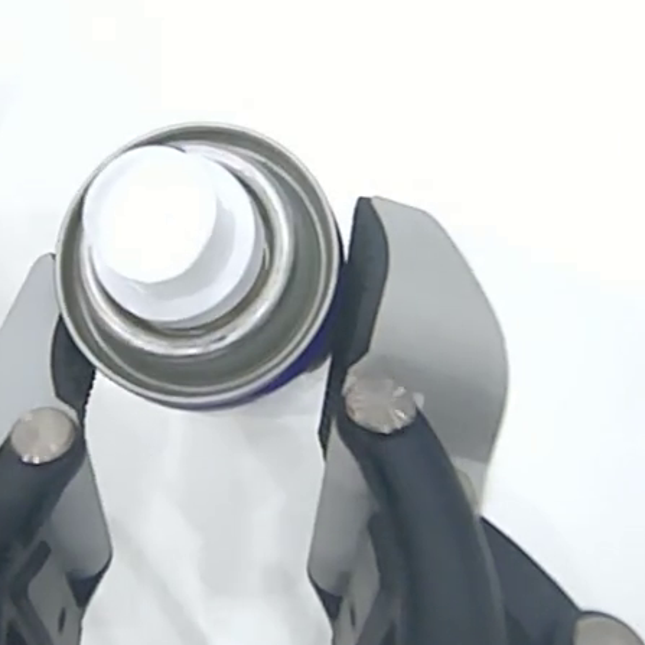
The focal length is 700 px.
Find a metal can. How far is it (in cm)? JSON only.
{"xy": [199, 254], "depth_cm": 8.9}
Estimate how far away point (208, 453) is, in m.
0.21
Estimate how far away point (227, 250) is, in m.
0.09
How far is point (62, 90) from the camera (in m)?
0.25
